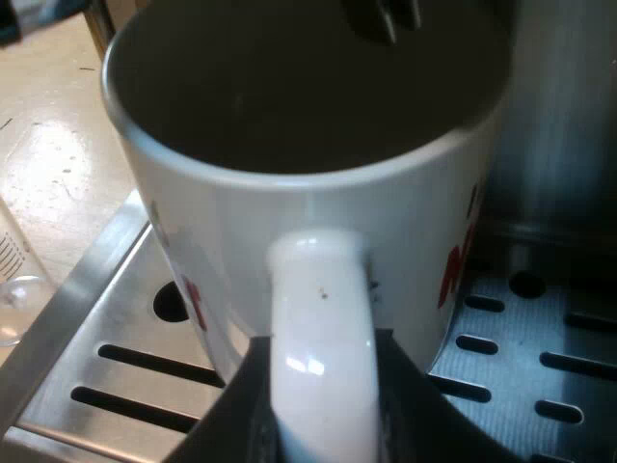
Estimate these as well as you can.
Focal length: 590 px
Who is nearer to the camera, the spot at pixel x=515, y=306 or the spot at pixel x=362, y=437? -> The spot at pixel x=362, y=437 is closest.
From the camera's point of view, which is nearer: the spot at pixel x=182, y=274 or the spot at pixel x=560, y=109? -> I'd say the spot at pixel x=182, y=274.
What distance separates the spot at pixel x=539, y=130 from the camera in cm? -> Looks like 17.1cm.
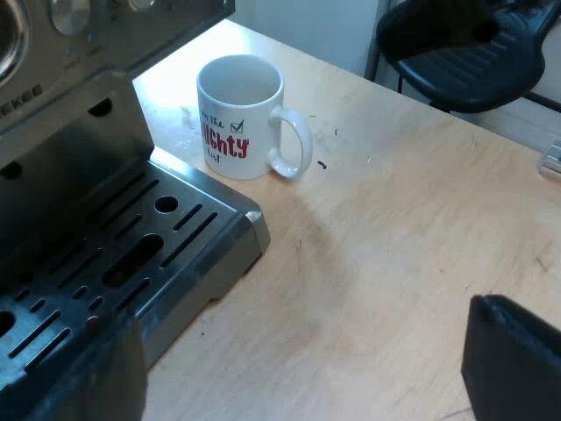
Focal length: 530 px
Who is nearer to the camera, the spot at pixel x=101, y=327 or the spot at pixel x=343, y=237? -> The spot at pixel x=101, y=327 is closest.
From the camera's point of view, which is nearer: the spot at pixel x=344, y=105 or the spot at pixel x=387, y=256? -> I'd say the spot at pixel x=387, y=256.
What distance separates the spot at pixel x=38, y=275 from the camera in cm? -> Looks like 39.0cm.
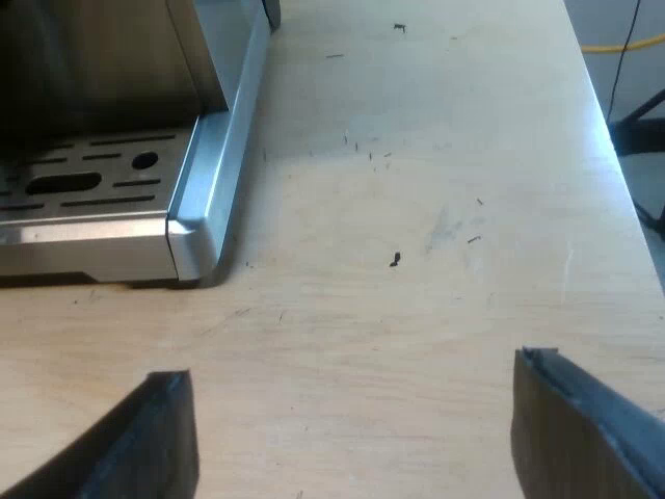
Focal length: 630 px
Who is nearer to the camera, the spot at pixel x=543, y=67 or the spot at pixel x=373, y=248? -> The spot at pixel x=373, y=248 is closest.
From the camera's point of view, which is nearer: the spot at pixel x=615, y=60 or the spot at pixel x=426, y=155? -> I'd say the spot at pixel x=426, y=155.
What distance separates the spot at pixel x=286, y=376 from the camera in cm? -> Looks like 38.7cm.
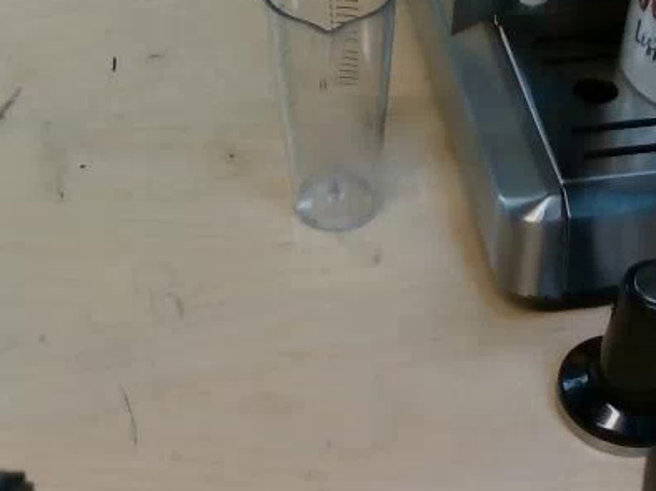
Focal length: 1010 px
Who is nearer to the camera, the spot at pixel x=222, y=235 or the spot at pixel x=54, y=490? -> The spot at pixel x=54, y=490 is closest.
What distance separates the spot at pixel x=335, y=255 from the camera in cm? -> Looks like 44.7cm.
